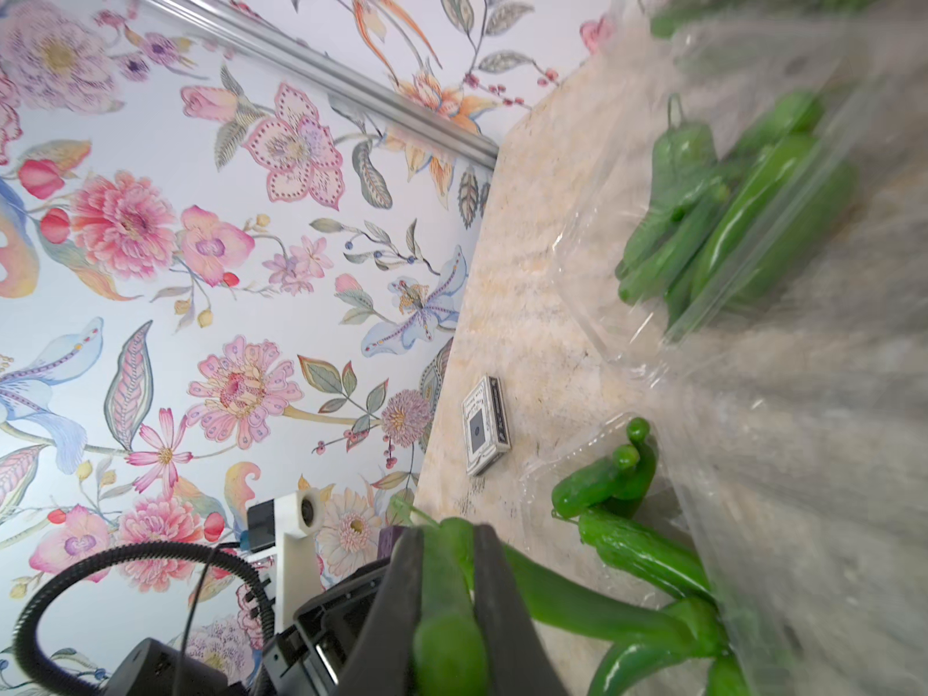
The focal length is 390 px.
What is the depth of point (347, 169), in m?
0.61
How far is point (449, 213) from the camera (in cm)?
67.1
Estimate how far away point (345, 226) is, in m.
0.61
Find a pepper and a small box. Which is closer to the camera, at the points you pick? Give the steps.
Pepper: pixel (770, 175), depth ≈ 18.3 cm
Small box: pixel (484, 409), depth ≈ 43.0 cm
Comparison: 18.3 < 43.0
Closer to the camera: pepper
